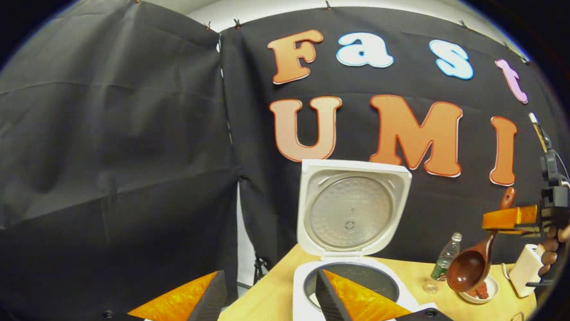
- Determine whether the surface at [314, 120] is positioned at a distance of less than 200 cm from the camera.
- yes
- Find the distance between the surface at [437, 213] and the white rice cooker @ [353, 274].
- 47.6 cm
- Is the white rice cooker @ [353, 274] nearer than 90 cm to the camera or not?
- yes
- From where the camera sits, does the surface at [254, 88] lie nearer than the surface at [272, 316]?
- no
- I'd like the distance from the camera to the surface at [380, 276].
- 36.9 cm
- Depth reading at the surface at [437, 213]?
- 61.0 cm
- Could you work out the distance between the surface at [272, 316] and the surface at [402, 88]?
- 95.6 cm
- Estimate the camera's range to the surface at [378, 184].
- 40.2 cm
